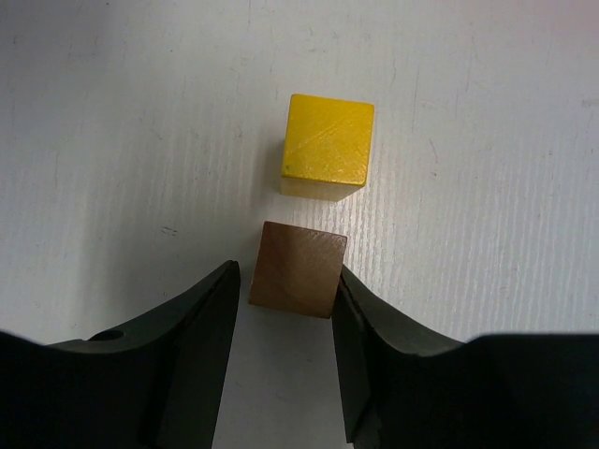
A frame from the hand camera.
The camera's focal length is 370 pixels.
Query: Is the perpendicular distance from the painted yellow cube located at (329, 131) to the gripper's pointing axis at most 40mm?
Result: Nope
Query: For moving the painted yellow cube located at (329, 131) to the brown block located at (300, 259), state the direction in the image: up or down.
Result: Down
